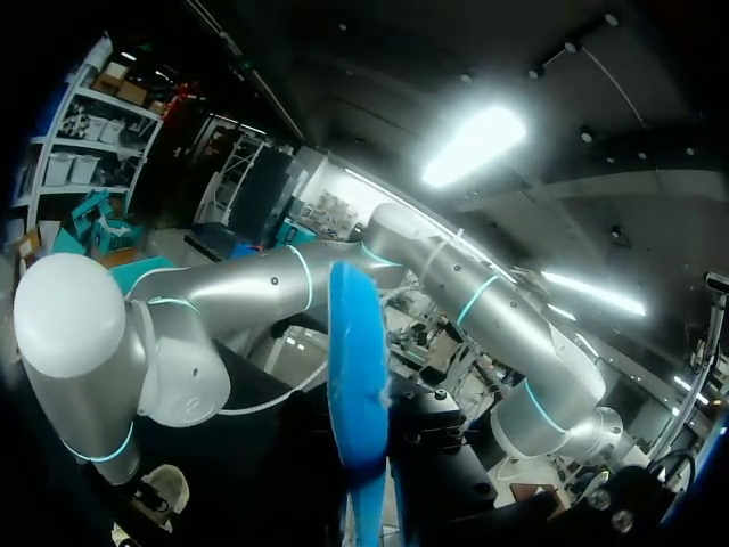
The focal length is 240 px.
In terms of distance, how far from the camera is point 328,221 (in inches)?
151.11

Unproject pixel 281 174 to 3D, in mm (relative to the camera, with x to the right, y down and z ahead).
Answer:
(-595, -692, 1557)

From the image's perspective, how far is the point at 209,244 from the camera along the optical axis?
3.915ft

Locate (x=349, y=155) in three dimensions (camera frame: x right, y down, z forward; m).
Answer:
(-0.269, -1.936, 3.698)

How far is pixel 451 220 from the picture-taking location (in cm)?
368.1

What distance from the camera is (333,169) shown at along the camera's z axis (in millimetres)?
3861

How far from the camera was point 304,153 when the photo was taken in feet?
12.417

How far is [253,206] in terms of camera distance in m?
1.569

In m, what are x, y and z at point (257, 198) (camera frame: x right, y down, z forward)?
(-0.774, -0.526, 1.567)

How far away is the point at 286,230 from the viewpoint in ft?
5.587

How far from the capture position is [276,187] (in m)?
1.561

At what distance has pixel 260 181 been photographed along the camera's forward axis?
5.132 feet
